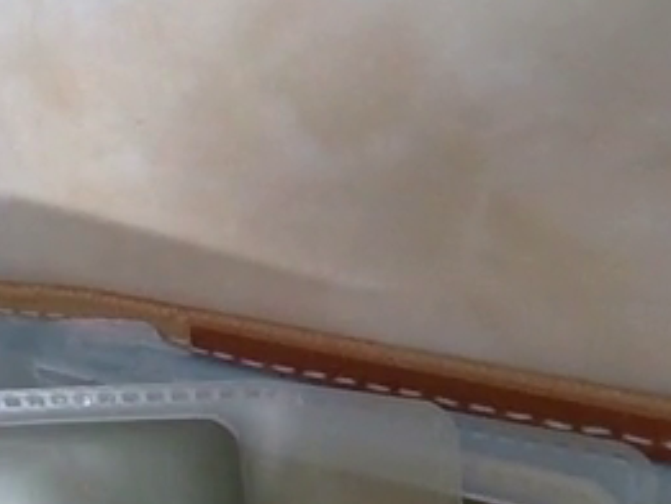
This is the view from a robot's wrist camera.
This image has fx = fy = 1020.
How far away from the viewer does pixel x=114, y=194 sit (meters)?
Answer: approx. 0.095 m
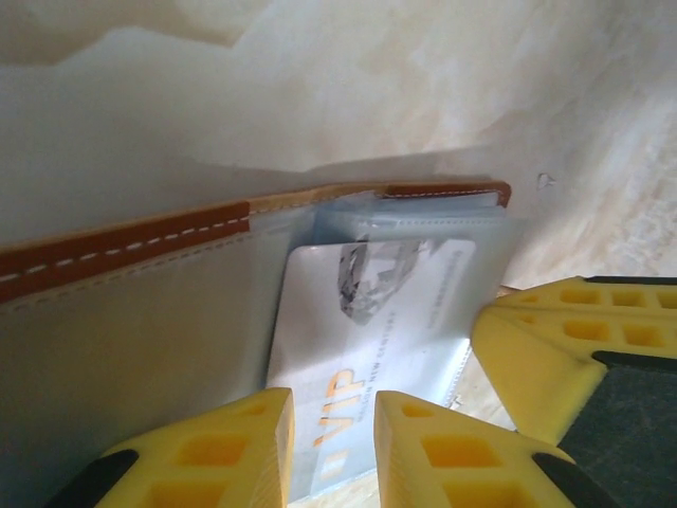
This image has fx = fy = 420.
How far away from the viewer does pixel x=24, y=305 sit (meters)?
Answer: approx. 0.063 m
